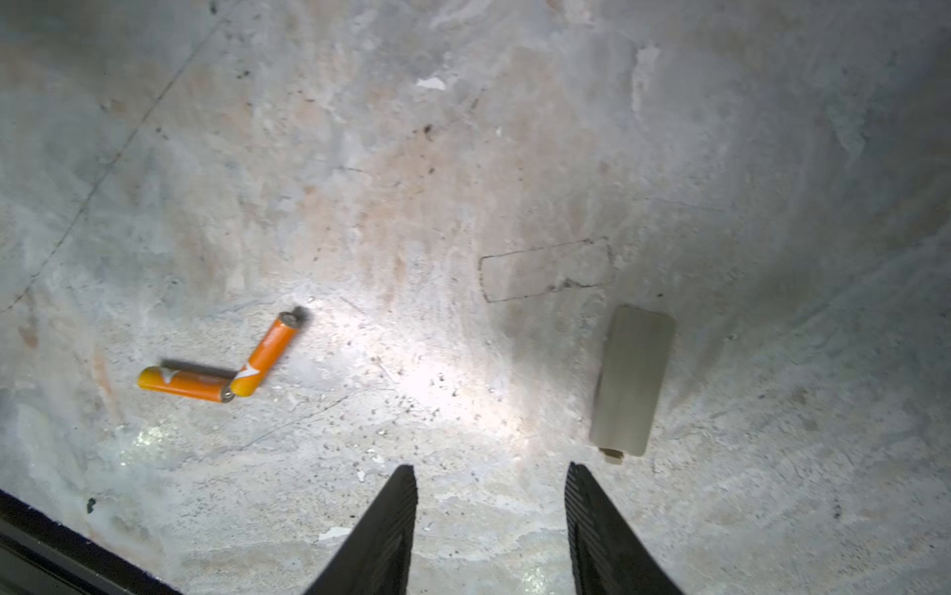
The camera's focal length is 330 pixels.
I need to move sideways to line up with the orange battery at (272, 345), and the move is 9.4 cm left.
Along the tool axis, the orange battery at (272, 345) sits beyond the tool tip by 6.2 cm.
